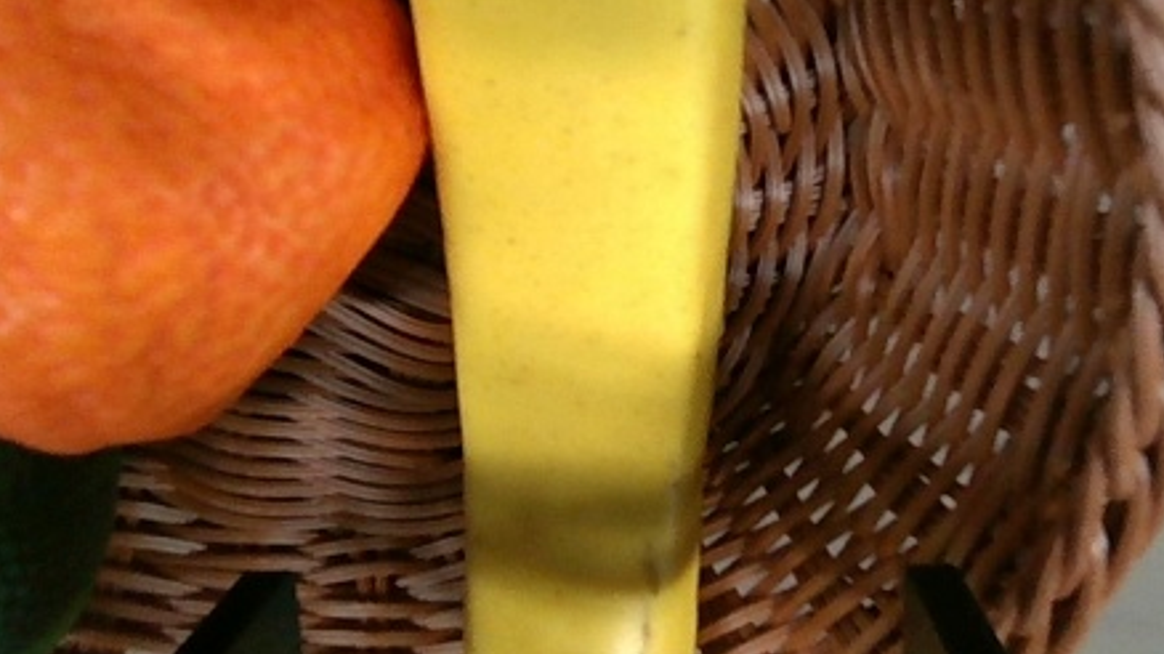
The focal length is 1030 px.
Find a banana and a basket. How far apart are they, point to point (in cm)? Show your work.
Banana: pixel (572, 182), depth ≈ 11.4 cm
Basket: pixel (984, 237), depth ≈ 14.2 cm
Offset across the image ≈ 5.5 cm
Depth offset = 14.2 - 11.4 = 2.8 cm
Straight-line distance = √(offset across the image² + depth offset²) = √(5.5² + 2.8²) = 6.2 cm
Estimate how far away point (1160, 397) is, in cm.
12.1
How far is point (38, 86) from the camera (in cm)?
8.7
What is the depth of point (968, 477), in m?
0.150
